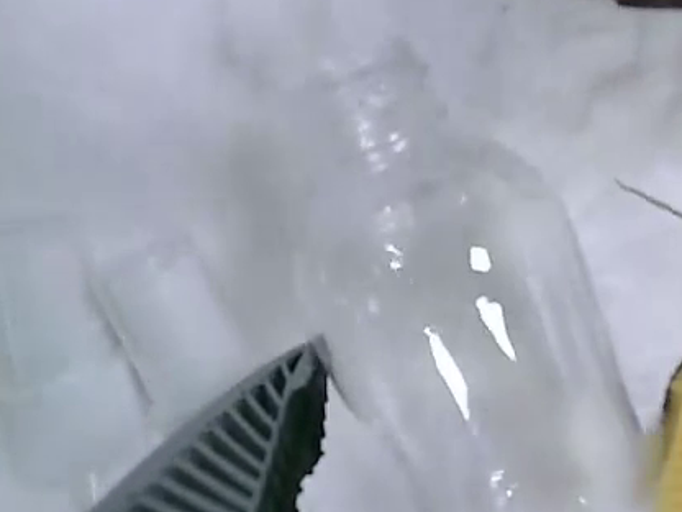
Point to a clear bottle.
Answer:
(466, 333)

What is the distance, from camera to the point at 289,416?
107mm

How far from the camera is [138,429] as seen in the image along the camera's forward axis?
0.467 ft

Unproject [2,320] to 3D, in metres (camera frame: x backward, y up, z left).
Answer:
(-0.138, -0.012, 0.061)

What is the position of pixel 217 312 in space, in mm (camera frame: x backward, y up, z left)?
(-136, -10, 22)

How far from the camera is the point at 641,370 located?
13.7cm

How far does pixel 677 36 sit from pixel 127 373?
114 millimetres

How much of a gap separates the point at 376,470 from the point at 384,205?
52 mm

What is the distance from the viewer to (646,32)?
121 mm

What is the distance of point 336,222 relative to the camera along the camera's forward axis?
13.0 cm

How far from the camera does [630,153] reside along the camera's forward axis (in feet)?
0.41

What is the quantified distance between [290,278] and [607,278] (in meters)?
0.06

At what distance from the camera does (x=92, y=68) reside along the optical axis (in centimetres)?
12.6

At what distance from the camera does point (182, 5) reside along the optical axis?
0.402 feet

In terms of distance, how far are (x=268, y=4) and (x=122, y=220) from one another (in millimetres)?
45
